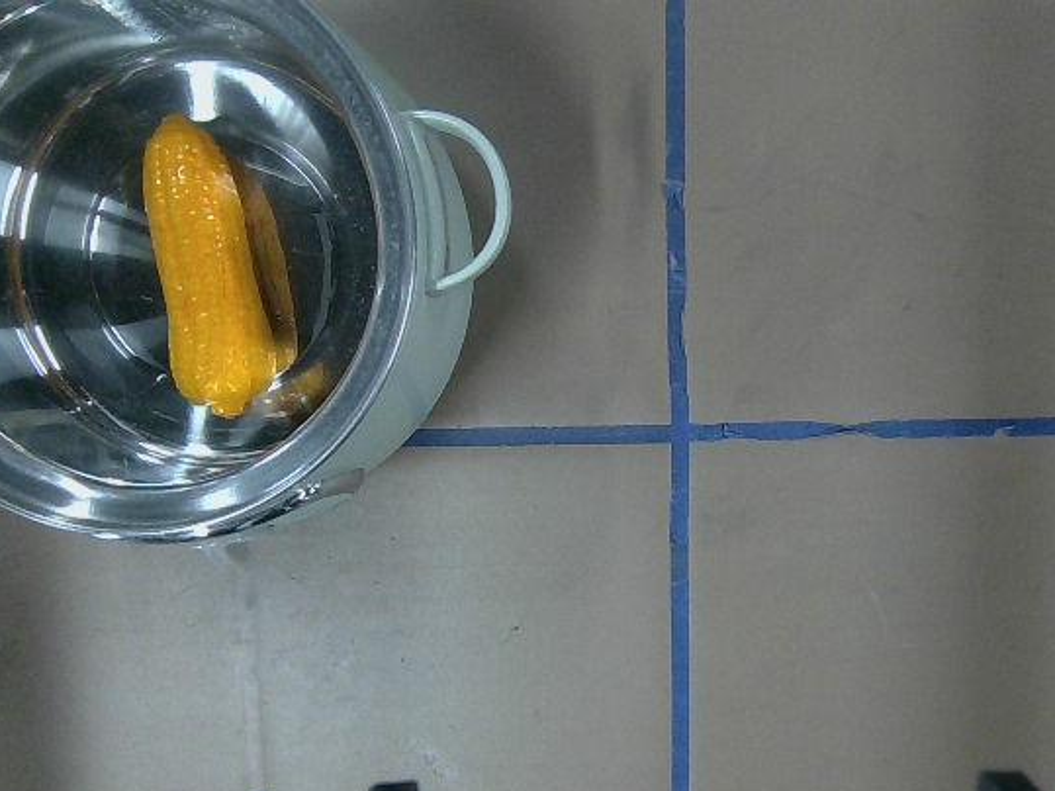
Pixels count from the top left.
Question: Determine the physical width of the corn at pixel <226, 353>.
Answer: ~40 mm

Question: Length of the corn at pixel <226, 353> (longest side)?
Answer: ~131 mm

